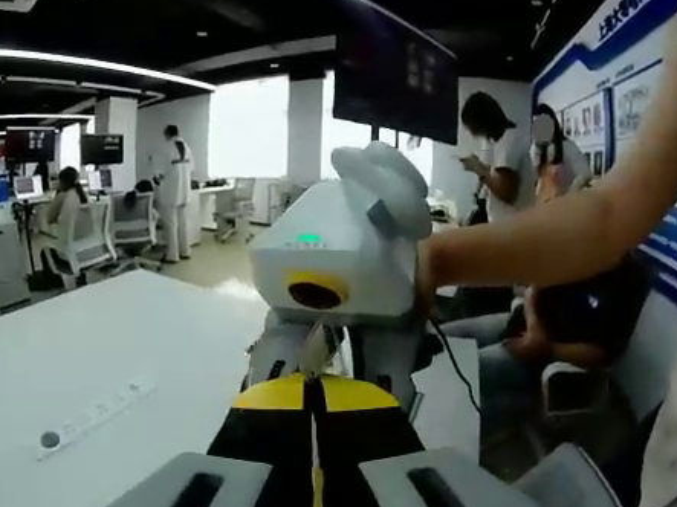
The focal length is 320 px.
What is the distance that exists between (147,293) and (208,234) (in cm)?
397.5

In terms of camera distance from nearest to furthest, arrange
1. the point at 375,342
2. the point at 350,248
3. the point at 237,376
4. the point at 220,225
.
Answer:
the point at 350,248 → the point at 375,342 → the point at 237,376 → the point at 220,225

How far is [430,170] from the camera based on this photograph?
4297mm

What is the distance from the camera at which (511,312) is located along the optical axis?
1.228 meters

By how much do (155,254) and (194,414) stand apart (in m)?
3.615

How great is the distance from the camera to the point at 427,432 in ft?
1.543

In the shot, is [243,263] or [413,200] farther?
[243,263]

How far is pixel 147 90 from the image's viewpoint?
4.973 meters

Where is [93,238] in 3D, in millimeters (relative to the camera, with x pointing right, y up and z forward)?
(-2021, 73, 2132)

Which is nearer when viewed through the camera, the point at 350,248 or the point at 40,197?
the point at 350,248

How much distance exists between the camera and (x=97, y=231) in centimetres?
215.7

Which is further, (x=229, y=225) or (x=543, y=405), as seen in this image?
(x=229, y=225)

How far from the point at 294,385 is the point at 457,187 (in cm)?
454.7

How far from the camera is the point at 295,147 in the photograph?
490.7cm

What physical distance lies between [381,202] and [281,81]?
17.976ft

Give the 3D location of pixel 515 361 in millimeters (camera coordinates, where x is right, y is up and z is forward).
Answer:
(618, -384, 962)

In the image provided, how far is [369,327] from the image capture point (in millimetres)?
171

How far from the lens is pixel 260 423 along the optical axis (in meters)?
0.075

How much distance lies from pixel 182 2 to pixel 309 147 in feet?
9.674

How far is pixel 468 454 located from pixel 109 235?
114.64 inches

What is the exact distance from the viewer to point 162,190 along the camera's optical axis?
3171 mm

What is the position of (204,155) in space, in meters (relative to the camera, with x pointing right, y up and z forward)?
(-2.455, 1.782, 5.367)

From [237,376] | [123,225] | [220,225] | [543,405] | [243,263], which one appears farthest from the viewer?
[220,225]
